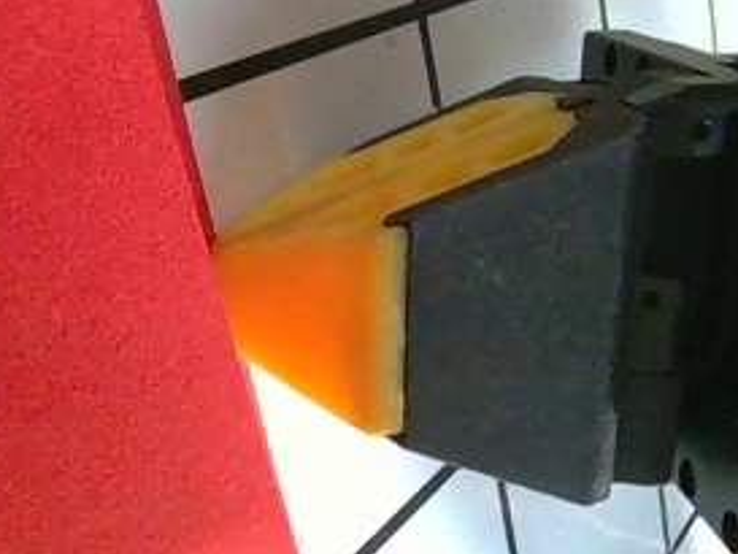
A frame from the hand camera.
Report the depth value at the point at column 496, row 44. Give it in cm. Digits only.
26.2
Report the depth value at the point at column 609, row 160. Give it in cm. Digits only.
15.1
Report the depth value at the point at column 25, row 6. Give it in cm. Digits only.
14.5
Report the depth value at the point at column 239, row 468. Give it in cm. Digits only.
18.5
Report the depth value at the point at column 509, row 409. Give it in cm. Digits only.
16.3
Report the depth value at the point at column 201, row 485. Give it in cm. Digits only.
17.7
